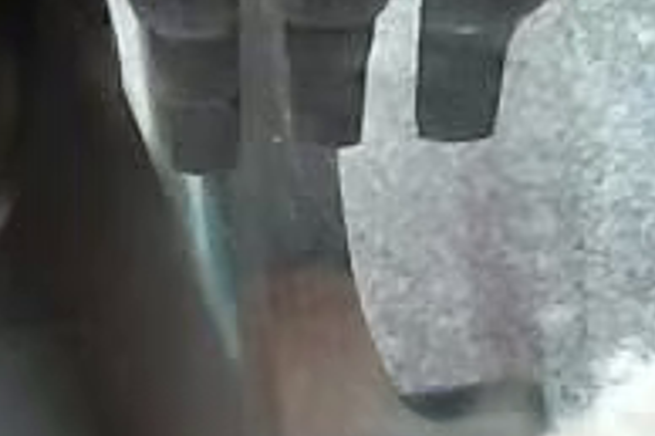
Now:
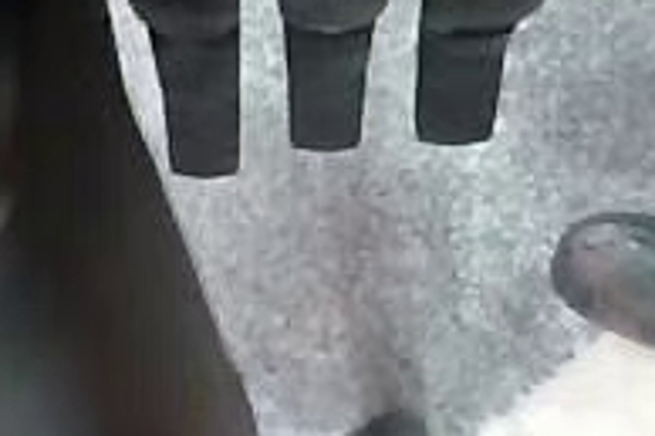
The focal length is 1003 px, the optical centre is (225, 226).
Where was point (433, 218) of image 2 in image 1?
[564, 186]
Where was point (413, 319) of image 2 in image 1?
[536, 286]
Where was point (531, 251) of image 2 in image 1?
out of view
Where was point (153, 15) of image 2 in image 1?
on the gripper
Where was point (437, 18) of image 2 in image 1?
on the gripper
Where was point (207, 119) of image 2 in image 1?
on the gripper
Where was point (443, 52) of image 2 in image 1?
on the gripper
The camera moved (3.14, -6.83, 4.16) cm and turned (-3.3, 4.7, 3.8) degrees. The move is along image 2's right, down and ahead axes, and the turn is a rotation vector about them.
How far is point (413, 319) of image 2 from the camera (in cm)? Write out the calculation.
Same point in image 1: (536, 286)
Lens distortion: small
With the camera's turn undone = (536, 286) rotated by (3.3, -4.7, -3.8) degrees = (449, 210)
Parallax in y = 210 - 319 = -109 px
Pixels from centre = 210 - 226 = -16 px
Depth = (focal length * move down - pixels from centre * move ahead) / parallax = (1003 * (-6.83) - (-16) * 4.16) / (-109) = (-6850.49 - (-66.56)) / (-109) = -6783.93 / (-109) = 62.2 cm
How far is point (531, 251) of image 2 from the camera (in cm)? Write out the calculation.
Same point in image 1: out of view, so can't triangulate
Depth: about 59.6 cm
